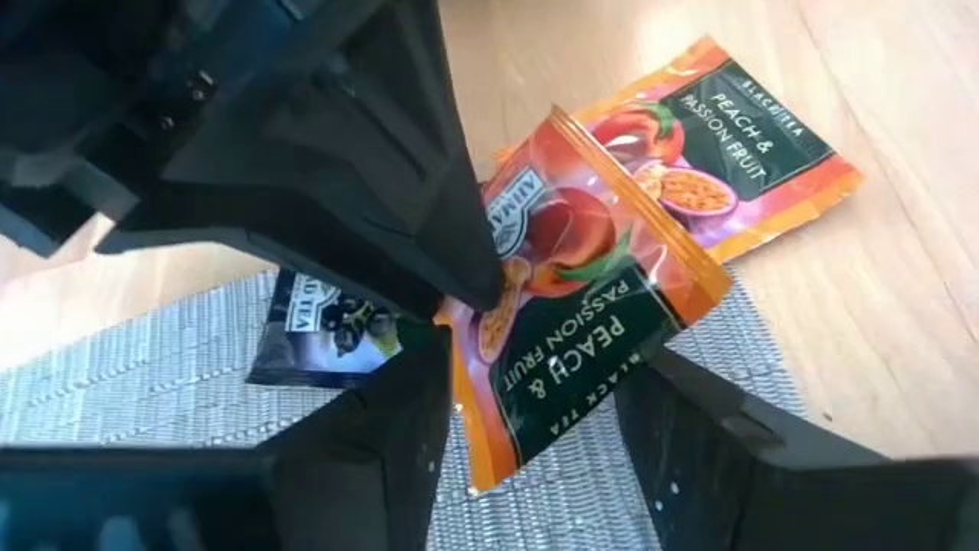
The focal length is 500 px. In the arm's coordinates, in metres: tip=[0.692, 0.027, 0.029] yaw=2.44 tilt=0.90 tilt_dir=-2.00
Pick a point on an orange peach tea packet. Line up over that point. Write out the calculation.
Orange peach tea packet: at (588, 312)
Going straight down, the gripper lands at: (536, 361)
Gap right in the image ≈ 0.013 m
Gap up in the image ≈ 0.006 m
Image right, in the arm's axes = (cos(yaw), sin(yaw)) = (cos(2.44), sin(2.44)) = (-0.764, 0.645)
Image up, in the arm's axes = (-sin(yaw), cos(yaw)) = (-0.645, -0.764)
Move = gap right × image right + gap up × image up = 0.013 × (-0.764, 0.645) + 0.006 × (-0.645, -0.764) = (-0.014, 0.004) m
New position = tip + move = (0.692, 0.027) + (-0.014, 0.004) = (0.678, 0.031) m
Length of the move = √((-0.014)² + 0.004²) = 0.015 m
Lined up already (within 0.02 m)? 0.015 < 0.02, so yes
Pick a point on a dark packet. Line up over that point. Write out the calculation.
Dark packet: at (329, 331)
Going straight down, the gripper lands at: (536, 361)
Gap right in the image ≈ -0.068 m
Gap up in the image ≈ 0.022 m
Image right, in the arm's axes = (cos(yaw), sin(yaw)) = (cos(2.44), sin(2.44)) = (-0.764, 0.645)
Image up, in the arm's axes = (-sin(yaw), cos(yaw)) = (-0.645, -0.764)
Move = gap right × image right + gap up × image up = -0.068 × (-0.764, 0.645) + 0.022 × (-0.645, -0.764) = (0.038, -0.061) m
New position = tip + move = (0.692, 0.027) + (0.038, -0.061) = (0.730, -0.034) m
Length of the move = √(0.038² + (-0.061)²) = 0.072 m
Lined up already (within 0.02 m)? 0.072 ≥ 0.02, so no
